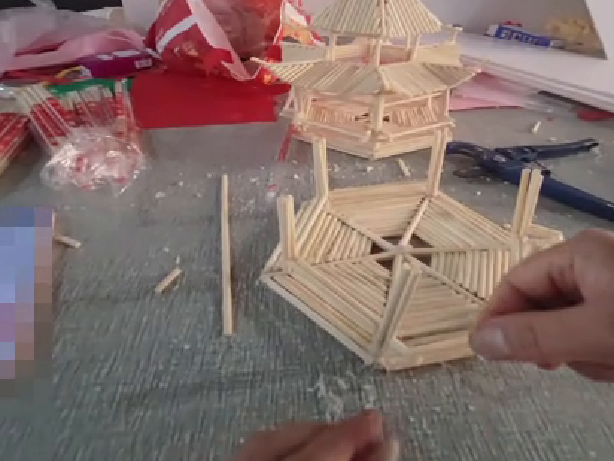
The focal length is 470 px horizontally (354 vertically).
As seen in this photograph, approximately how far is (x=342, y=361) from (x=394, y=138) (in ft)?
0.845

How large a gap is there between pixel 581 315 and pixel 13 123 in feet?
1.788

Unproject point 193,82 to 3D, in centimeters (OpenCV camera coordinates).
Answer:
(-16.4, -27.0, 63.0)

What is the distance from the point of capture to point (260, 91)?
2.011 feet

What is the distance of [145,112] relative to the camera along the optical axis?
56.0 centimetres

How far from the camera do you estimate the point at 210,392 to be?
296mm

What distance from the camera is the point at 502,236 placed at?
370mm

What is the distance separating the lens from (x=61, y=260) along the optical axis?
0.373 meters

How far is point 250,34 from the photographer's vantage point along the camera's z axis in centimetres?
63.3

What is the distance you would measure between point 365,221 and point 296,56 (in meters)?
0.270

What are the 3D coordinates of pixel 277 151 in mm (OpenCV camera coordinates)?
(-30, -107, 489)

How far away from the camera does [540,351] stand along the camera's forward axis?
0.193 m

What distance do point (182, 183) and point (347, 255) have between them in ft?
0.613

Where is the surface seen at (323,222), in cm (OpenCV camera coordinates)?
(1.4, -1.0, 38.8)

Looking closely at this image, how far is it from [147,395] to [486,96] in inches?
22.50

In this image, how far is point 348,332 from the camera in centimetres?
31.1

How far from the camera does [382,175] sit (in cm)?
45.2
